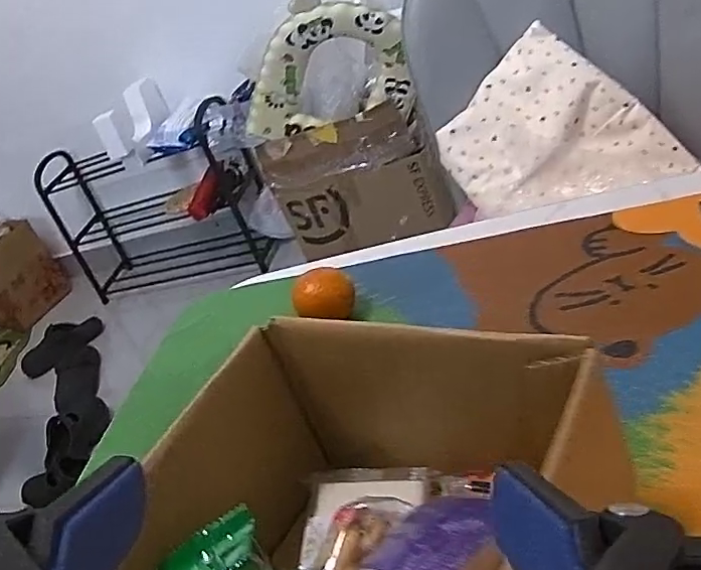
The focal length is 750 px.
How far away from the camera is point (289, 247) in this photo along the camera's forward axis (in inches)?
88.20

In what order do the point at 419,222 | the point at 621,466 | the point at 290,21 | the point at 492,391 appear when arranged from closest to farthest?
1. the point at 621,466
2. the point at 492,391
3. the point at 290,21
4. the point at 419,222

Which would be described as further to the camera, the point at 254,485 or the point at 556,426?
the point at 254,485

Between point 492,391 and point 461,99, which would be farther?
point 461,99

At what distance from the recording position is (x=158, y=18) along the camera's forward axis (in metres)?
2.00

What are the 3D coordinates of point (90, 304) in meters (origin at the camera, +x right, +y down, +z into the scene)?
(-0.878, 0.065, 2.441)

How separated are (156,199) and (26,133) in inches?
20.35

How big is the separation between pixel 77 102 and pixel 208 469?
7.052 feet

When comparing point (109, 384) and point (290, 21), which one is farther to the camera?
point (109, 384)

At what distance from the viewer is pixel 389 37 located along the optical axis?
158.9 centimetres

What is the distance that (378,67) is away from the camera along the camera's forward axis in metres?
1.66

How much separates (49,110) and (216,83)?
1.958ft

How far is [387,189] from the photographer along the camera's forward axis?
183.2 cm

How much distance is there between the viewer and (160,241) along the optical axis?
2385mm

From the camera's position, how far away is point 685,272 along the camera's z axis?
1.407 ft

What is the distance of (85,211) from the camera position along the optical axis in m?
2.43

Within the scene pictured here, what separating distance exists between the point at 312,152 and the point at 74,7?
2.973ft

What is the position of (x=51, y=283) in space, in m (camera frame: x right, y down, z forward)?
(-1.057, -0.007, 2.528)

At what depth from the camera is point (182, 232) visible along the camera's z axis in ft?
7.58

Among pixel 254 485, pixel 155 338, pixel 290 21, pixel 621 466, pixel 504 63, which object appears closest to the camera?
pixel 621 466

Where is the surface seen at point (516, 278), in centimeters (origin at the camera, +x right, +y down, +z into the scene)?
(10.9, -0.4, 48.9)

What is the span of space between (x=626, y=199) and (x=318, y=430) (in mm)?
292

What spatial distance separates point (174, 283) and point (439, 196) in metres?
0.94
